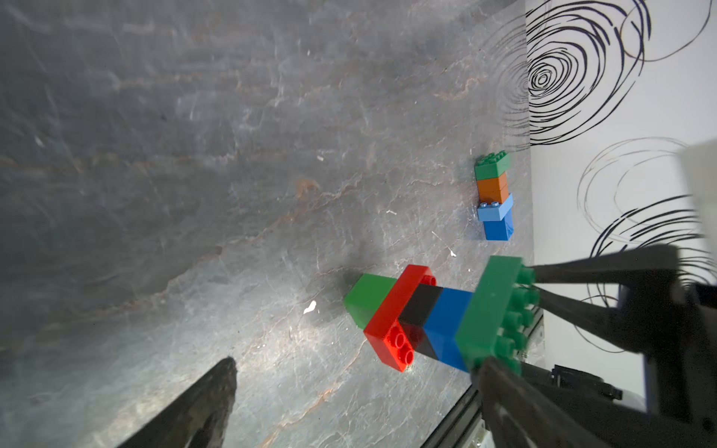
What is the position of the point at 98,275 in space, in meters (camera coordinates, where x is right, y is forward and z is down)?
(-0.114, 0.111, 0.020)

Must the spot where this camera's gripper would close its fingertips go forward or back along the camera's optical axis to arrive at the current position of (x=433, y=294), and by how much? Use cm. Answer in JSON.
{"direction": "forward", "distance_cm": 6.9}

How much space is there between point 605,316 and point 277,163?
0.738 ft

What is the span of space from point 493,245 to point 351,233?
324 mm

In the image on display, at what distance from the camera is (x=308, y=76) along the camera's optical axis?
18.5 centimetres

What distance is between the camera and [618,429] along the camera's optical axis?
89 millimetres

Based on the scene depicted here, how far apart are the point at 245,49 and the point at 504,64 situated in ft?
1.696

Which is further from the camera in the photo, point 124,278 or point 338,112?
point 338,112

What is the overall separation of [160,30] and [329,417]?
25.4 cm

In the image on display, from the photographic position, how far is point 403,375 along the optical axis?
25.8cm

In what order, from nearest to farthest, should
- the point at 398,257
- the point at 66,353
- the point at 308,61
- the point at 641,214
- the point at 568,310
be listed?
the point at 66,353 < the point at 568,310 < the point at 308,61 < the point at 398,257 < the point at 641,214

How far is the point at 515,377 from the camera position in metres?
0.079

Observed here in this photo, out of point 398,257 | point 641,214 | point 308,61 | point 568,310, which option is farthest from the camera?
point 641,214

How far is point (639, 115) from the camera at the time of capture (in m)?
0.512

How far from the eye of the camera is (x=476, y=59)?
392mm

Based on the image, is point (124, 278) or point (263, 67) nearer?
point (124, 278)

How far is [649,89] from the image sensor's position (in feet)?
1.642

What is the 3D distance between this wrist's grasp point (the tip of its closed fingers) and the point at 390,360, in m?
0.080

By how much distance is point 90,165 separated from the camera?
0.109 metres

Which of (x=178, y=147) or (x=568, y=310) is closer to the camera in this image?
(x=178, y=147)

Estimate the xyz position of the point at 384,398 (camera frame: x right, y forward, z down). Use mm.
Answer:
(27, 238, 153)

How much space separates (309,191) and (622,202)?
70.3 cm

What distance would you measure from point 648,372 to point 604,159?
60.8cm

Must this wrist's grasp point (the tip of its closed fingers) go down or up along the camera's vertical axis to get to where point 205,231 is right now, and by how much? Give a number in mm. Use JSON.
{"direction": "up", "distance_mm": 48}

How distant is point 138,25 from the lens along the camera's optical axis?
121mm

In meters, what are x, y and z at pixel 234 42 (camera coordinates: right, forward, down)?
(-0.073, 0.150, -0.104)

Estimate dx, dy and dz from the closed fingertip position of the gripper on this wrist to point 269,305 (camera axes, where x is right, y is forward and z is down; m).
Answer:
(-0.056, 0.068, -0.002)
